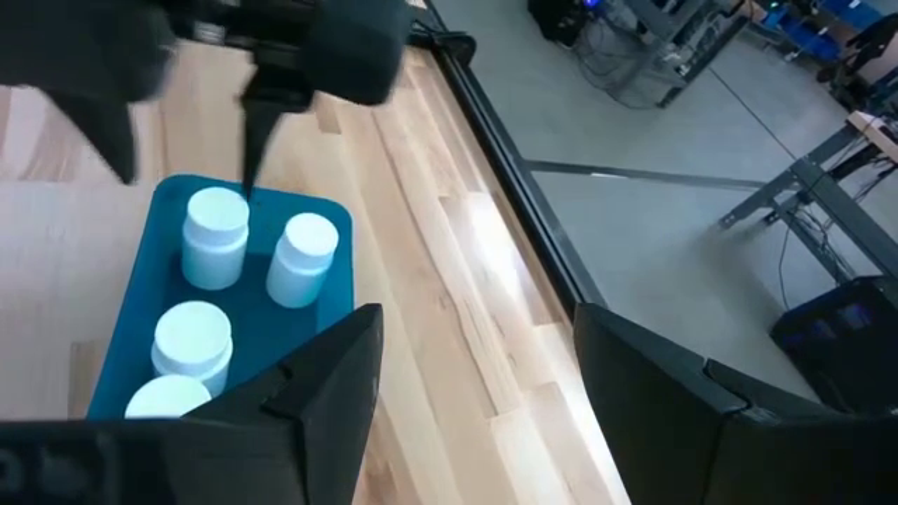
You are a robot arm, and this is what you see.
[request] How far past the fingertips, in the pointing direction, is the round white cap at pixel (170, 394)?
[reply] 8.3 cm
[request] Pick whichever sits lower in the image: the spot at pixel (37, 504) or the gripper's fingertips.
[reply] The spot at pixel (37, 504)
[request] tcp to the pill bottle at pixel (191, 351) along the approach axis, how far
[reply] 10.4 cm
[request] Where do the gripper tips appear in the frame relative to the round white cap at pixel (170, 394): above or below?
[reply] Above
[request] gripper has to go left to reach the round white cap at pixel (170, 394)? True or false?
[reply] True
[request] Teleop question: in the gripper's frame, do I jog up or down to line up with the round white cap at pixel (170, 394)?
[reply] Down
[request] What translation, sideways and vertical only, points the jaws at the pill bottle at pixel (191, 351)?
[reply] Left by 14.1 cm, then down by 7.4 cm
